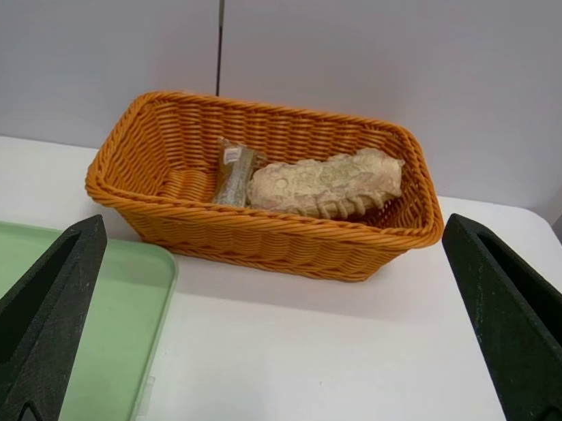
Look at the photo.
physical length of the orange basket (centimeters)	29.4
measured depth of the snack at 335,188 (centimeters)	41.4
